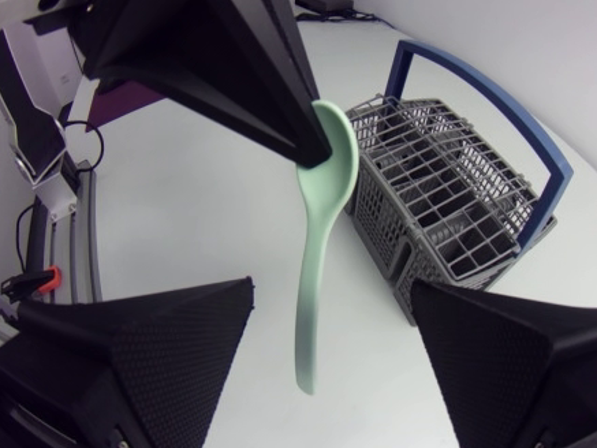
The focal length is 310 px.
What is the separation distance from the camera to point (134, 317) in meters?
0.05

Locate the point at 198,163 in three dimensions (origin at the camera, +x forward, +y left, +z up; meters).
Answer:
(0.464, 0.158, 0.093)

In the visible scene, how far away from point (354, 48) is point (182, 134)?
19.52 inches

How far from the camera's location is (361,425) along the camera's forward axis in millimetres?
246

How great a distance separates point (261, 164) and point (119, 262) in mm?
249

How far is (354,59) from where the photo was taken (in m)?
0.66

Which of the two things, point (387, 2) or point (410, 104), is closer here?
point (410, 104)

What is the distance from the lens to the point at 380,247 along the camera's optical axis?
324mm

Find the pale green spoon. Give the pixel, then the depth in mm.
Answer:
[318,235], 102 mm

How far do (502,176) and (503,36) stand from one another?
0.54 metres

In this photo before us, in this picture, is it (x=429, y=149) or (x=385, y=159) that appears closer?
(x=429, y=149)

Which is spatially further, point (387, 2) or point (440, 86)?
point (387, 2)

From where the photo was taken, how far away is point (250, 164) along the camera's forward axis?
17.93 inches

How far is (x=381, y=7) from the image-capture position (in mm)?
825

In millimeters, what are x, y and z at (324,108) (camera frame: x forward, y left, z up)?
(89, -7, 35)

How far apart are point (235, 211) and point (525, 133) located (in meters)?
0.34

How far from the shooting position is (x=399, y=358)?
11.09 inches

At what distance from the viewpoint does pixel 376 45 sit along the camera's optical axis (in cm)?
72.0
